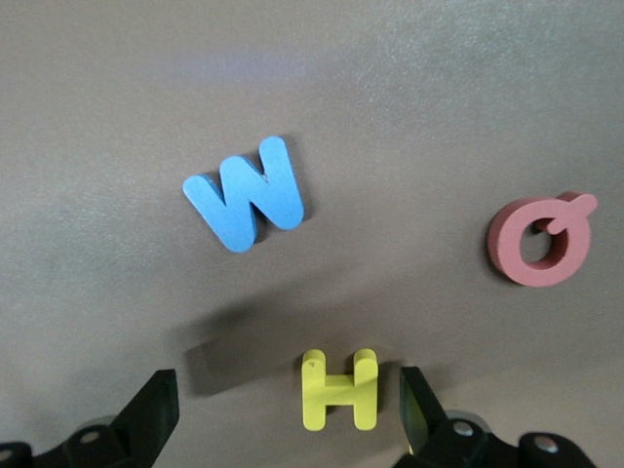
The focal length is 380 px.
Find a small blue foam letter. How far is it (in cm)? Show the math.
Location: (271, 190)
Edge pixels: (205, 220), (294, 176)
Size in the image = sqrt((294 - 205)^2 + (220 - 176)^2) = 99 px
Real size: about 3.5 cm
Distance from the camera = focal length * real size / size in the image = 380 * 3.5 / 99 = 13.4 cm
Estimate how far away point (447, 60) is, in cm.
12.7
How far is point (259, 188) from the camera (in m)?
0.130
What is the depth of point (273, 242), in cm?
14.2
